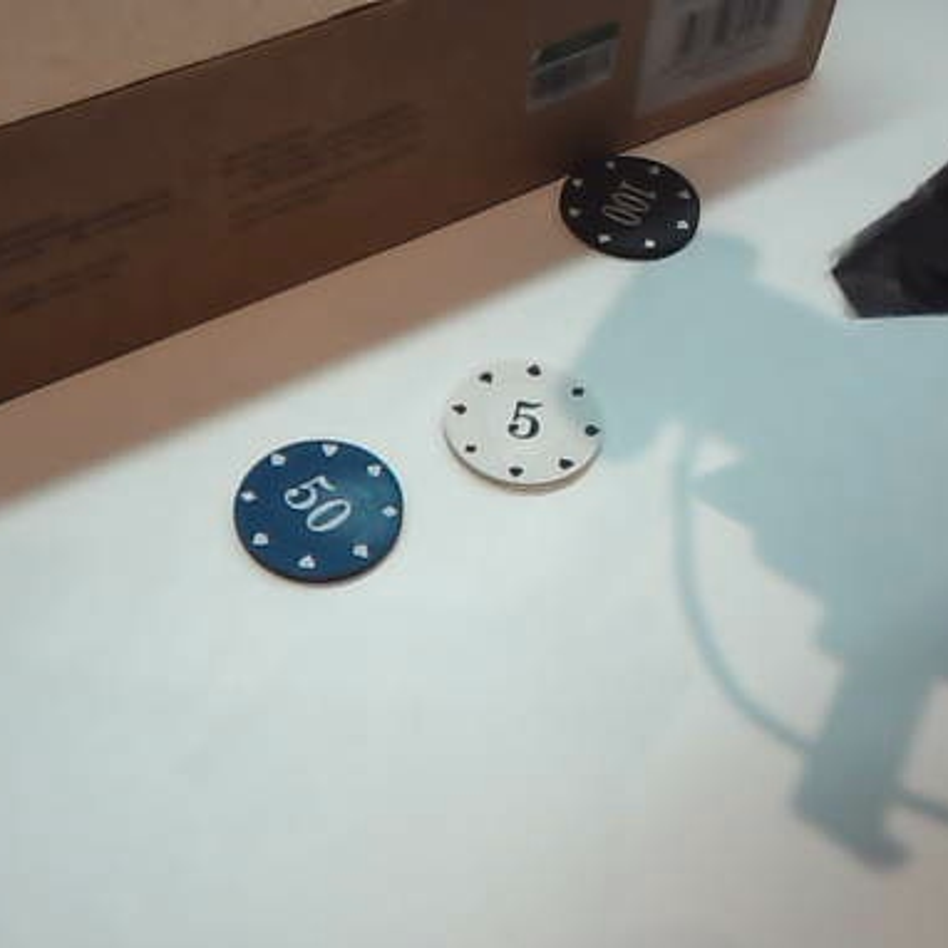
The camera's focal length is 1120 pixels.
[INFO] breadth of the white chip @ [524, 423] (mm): 38
